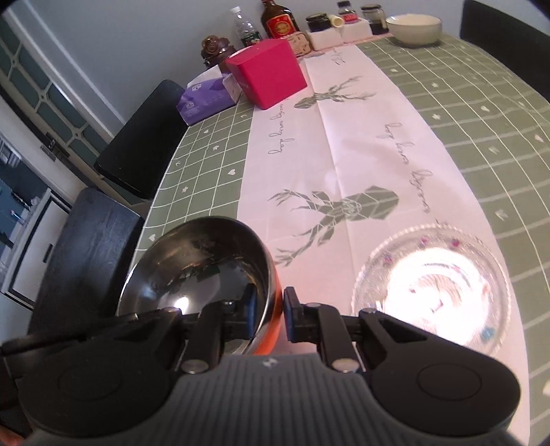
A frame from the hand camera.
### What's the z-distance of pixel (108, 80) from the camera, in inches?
29.9 in

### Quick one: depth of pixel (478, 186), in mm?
221 mm

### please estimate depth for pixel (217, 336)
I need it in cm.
7.3 cm

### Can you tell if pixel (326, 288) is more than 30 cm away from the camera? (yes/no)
no

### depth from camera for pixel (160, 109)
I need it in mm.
623 mm

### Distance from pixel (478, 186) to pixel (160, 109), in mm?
742 mm

